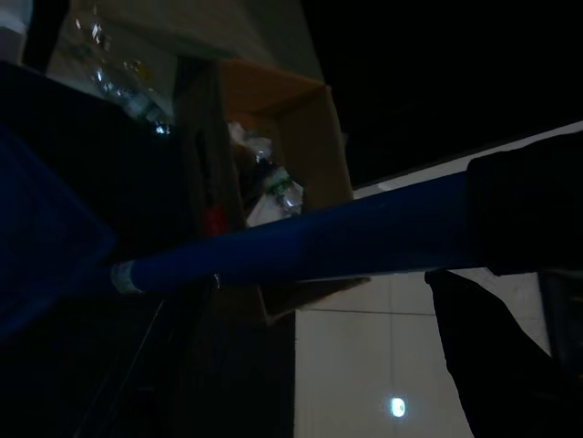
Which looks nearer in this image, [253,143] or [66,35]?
[66,35]

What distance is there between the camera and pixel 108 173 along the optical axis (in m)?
0.54

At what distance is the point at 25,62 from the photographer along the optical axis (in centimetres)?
48.6

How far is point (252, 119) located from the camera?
0.75m

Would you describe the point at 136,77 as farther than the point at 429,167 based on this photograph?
No

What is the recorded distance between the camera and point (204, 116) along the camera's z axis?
558 millimetres

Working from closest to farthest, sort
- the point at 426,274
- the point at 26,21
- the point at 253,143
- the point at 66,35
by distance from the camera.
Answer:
the point at 426,274
the point at 26,21
the point at 66,35
the point at 253,143

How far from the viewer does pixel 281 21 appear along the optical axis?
886 millimetres

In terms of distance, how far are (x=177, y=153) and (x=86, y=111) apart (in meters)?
0.14

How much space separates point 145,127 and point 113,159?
0.07 m

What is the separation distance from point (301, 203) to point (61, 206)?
43.9cm

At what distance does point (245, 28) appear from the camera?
31.14 inches

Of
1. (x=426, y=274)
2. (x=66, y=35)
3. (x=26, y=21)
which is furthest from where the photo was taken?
(x=66, y=35)

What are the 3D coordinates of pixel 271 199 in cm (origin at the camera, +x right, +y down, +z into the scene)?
(-3.5, -2.3, 69.0)

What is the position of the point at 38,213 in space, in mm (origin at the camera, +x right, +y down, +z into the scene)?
(-319, 2, 466)

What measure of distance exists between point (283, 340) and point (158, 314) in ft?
2.27

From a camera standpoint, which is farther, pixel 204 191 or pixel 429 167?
pixel 429 167

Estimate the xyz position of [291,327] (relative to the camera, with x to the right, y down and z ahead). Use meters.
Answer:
(0.002, 0.236, 0.750)

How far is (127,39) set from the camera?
59.6cm

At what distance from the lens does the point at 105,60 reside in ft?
1.83

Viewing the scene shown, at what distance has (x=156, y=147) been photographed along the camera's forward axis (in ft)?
1.96

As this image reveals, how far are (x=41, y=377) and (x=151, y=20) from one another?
0.57 meters

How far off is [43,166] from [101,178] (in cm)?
7.2
